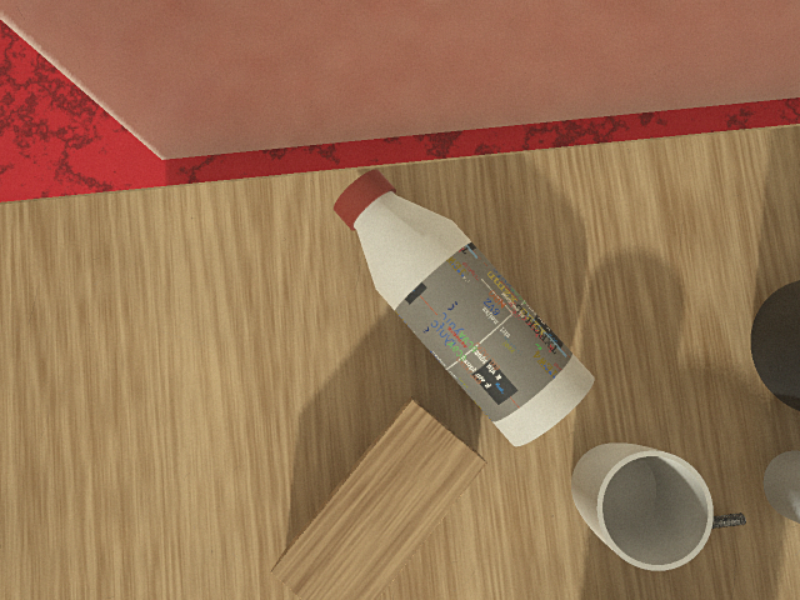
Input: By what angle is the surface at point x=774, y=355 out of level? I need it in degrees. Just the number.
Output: 87
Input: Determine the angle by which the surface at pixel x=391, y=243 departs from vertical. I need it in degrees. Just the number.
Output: 60
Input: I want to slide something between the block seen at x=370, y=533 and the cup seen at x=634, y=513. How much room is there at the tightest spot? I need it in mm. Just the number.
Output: 47
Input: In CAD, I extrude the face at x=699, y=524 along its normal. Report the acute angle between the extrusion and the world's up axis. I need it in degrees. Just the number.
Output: 89
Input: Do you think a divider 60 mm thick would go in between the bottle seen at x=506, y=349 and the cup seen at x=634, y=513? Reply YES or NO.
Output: NO
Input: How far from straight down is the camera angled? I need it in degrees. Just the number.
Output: 7
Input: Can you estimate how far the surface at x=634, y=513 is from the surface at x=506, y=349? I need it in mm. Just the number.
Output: 117
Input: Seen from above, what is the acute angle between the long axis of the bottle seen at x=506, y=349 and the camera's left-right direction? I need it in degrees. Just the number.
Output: 49
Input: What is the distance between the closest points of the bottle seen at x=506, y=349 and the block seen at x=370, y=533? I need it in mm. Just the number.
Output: 15
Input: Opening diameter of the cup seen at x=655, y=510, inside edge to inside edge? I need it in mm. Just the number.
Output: 45
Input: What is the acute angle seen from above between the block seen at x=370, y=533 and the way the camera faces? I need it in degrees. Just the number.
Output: 41
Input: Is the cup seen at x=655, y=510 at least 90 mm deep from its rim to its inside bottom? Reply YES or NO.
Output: NO
